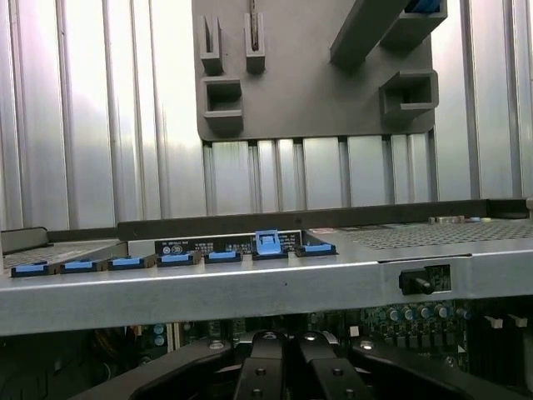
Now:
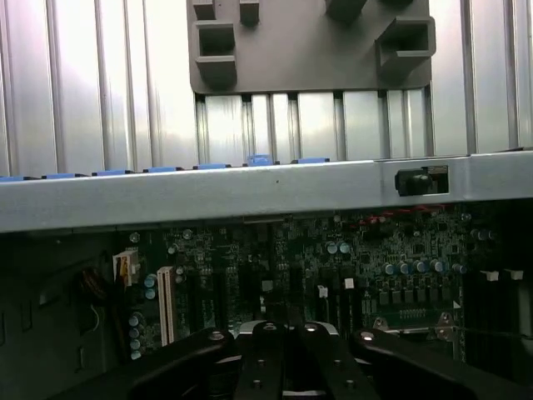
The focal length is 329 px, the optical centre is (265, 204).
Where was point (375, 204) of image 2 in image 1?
[379, 303]
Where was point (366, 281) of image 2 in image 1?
[371, 326]
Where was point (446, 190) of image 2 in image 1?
[449, 287]
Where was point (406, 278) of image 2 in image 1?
[411, 323]
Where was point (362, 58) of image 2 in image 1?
[366, 104]
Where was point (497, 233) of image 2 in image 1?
hidden
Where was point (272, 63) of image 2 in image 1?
[278, 110]
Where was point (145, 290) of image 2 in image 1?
[154, 336]
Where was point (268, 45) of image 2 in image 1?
[274, 92]
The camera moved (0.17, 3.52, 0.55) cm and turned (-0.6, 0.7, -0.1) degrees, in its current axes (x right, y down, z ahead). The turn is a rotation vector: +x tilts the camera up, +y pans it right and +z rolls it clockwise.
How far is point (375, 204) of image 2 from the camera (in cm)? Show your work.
Match in image 1: (379, 303)
Lens distortion: small
Corrected for the turn = (379, 303) rotated by (0.6, -0.7, 0.1) degrees = (374, 299)
Disparity in y = 299 − 204 = 95 px
Pixels from centre = 299 − 204 = 95 px
Depth = (focal length × move down − pixels from centre × move ahead) / disparity = (329 × 3.52 − 95 × 0.55) / 95 = (1158.08 − 52.25) / 95 = 1105.83 / 95 = 11.6 cm
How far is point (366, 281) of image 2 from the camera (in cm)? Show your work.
Match in image 1: (371, 326)
Lens distortion: small
Corrected for the turn = (371, 326) rotated by (0.6, -0.7, 0.1) degrees = (366, 322)
Disparity in y = 322 − 281 = 41 px
Pixels from centre = 322 − 204 = 118 px
Depth = (focal length × move down − pixels from centre × move ahead) / disparity = (329 × 3.52 − 118 × 0.55) / 41 = (1158.08 − 64.9) / 41 = 1093.18 / 41 = 26.7 cm
